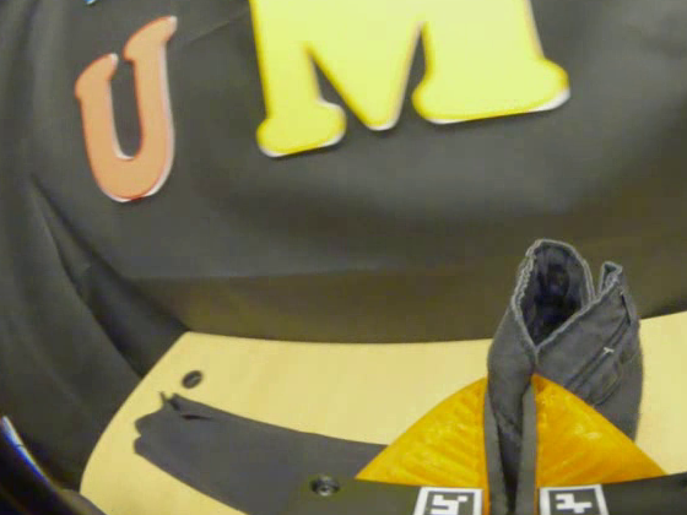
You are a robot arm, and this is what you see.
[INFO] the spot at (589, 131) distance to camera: 326 mm.
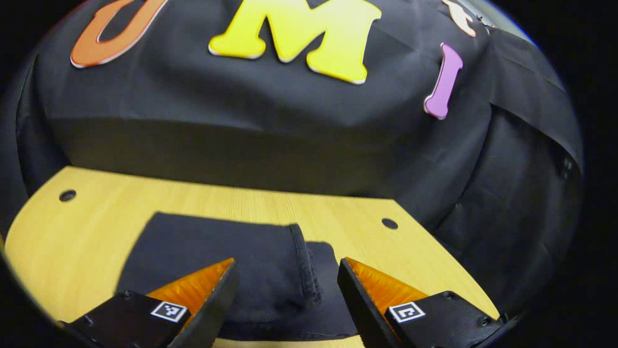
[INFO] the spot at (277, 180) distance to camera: 525 mm.
